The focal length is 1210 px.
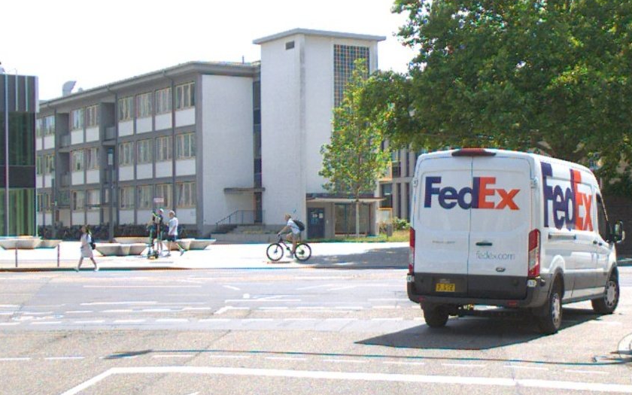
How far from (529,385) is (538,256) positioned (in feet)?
16.3

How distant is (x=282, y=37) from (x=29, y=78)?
53.1 ft

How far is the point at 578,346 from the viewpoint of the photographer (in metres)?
15.9

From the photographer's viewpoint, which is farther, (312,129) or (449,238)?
(312,129)

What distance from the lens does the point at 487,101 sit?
148 feet

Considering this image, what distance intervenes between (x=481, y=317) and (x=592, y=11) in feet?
97.3

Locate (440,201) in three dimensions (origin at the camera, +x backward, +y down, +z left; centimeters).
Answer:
(-1707, 5, -176)

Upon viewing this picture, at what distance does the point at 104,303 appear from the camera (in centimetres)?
2423

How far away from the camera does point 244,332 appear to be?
17498 mm

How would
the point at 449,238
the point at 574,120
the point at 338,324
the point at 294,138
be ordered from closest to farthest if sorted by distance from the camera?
the point at 449,238 → the point at 338,324 → the point at 574,120 → the point at 294,138

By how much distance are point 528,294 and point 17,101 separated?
64962 millimetres

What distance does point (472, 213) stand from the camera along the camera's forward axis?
16.9m

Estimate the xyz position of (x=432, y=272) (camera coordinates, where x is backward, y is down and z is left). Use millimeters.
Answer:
(-17024, 1006, -1642)

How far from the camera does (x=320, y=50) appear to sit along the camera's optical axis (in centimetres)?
7932

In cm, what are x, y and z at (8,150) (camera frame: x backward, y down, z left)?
(-7703, -274, 1910)

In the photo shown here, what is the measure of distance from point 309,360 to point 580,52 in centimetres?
3420

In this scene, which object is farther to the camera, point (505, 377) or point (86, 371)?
point (86, 371)

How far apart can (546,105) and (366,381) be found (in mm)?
42139

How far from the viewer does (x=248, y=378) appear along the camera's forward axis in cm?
1223

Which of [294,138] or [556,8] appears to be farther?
[294,138]

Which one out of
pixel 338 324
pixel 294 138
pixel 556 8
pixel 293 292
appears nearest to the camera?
pixel 338 324

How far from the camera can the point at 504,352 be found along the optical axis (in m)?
15.0

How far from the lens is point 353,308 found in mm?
21981
